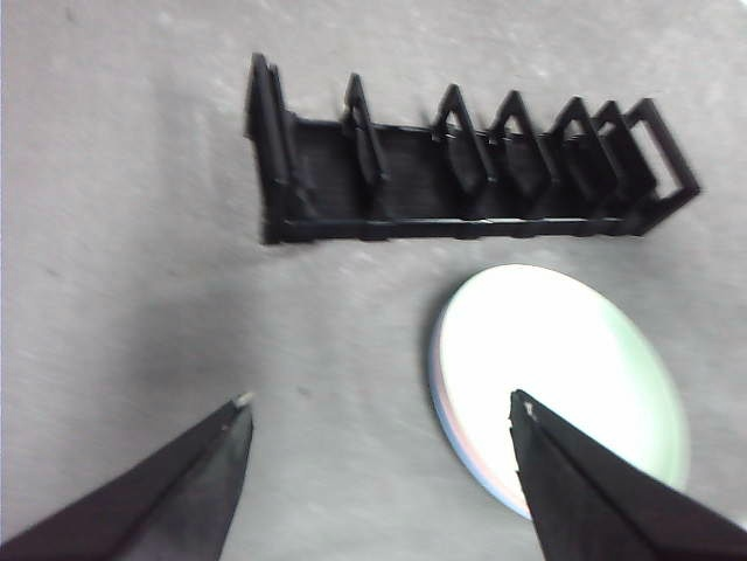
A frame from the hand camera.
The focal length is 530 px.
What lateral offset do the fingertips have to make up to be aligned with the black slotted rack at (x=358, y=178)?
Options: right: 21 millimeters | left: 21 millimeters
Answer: left: 21 millimeters
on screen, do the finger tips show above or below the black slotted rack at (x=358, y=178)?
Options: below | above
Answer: below
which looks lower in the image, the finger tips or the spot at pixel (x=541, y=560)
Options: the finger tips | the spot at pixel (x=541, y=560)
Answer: the spot at pixel (x=541, y=560)
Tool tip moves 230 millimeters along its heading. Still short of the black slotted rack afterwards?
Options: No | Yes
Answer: Yes
